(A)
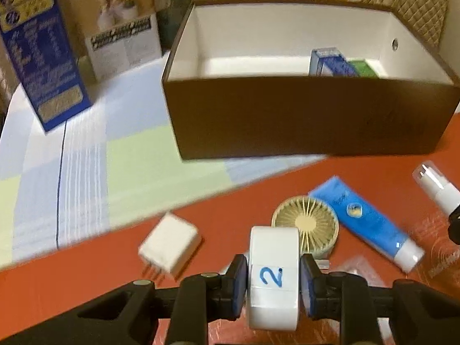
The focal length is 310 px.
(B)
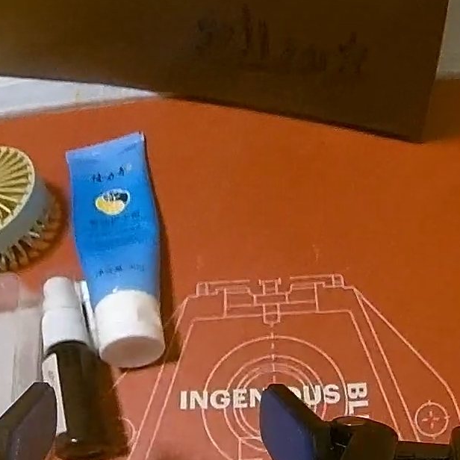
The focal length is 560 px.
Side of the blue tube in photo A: right.
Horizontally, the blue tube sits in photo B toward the left.
